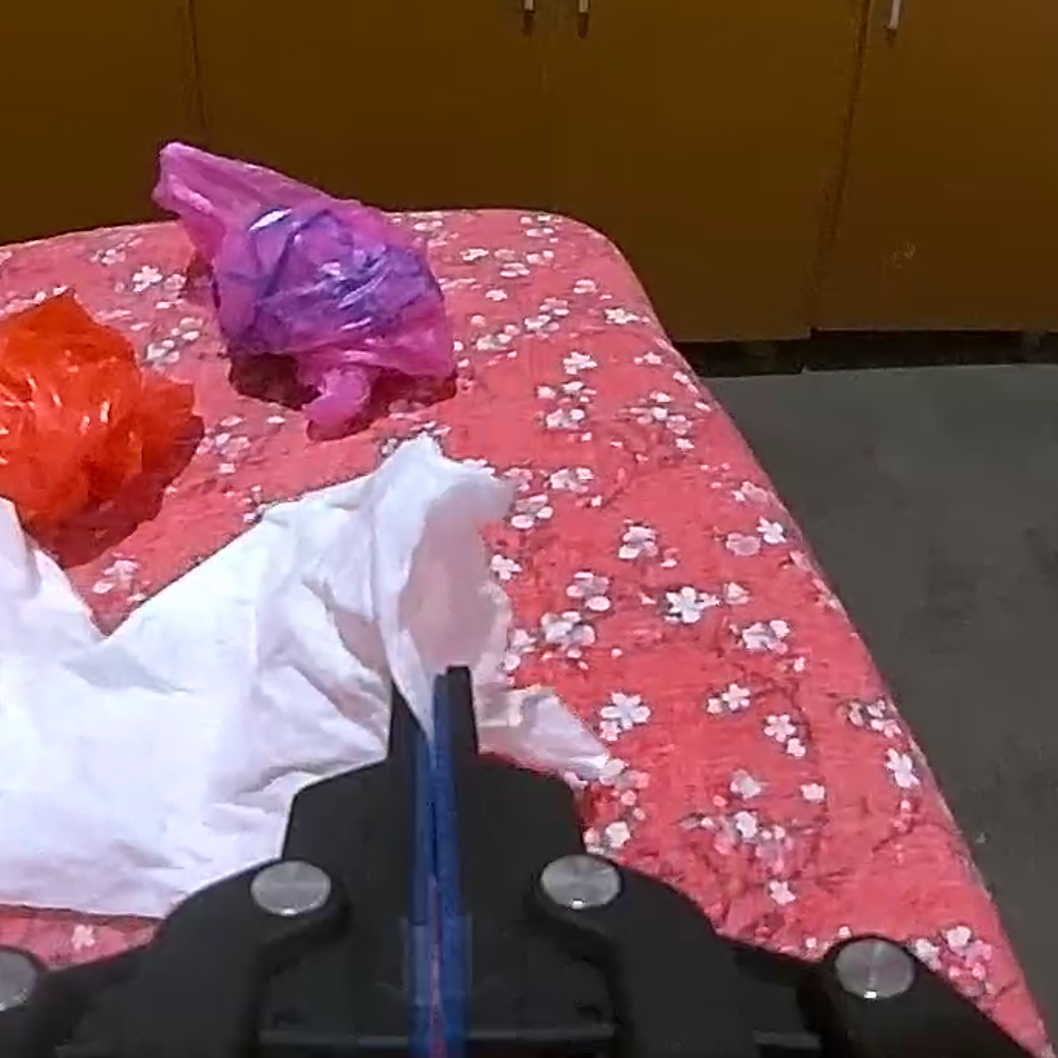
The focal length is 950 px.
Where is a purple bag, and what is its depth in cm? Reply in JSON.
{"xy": [318, 279], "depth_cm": 26.7}
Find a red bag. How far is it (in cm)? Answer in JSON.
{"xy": [68, 418], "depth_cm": 22.6}
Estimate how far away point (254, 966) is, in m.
0.068
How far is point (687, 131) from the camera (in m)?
1.015
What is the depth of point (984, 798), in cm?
70.1
